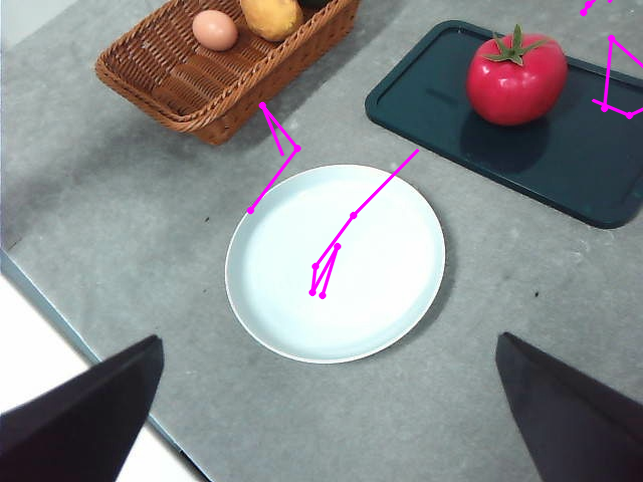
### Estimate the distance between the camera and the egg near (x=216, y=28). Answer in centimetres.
51.8 centimetres

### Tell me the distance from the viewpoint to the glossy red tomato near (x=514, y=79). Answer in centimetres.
37.5 centimetres

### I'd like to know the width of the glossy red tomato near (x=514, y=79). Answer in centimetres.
7.8 centimetres

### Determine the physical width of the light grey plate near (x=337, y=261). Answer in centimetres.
18.5 centimetres

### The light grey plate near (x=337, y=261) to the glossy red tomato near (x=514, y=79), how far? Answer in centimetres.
21.0 centimetres

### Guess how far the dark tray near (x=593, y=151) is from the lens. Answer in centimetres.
39.6 centimetres

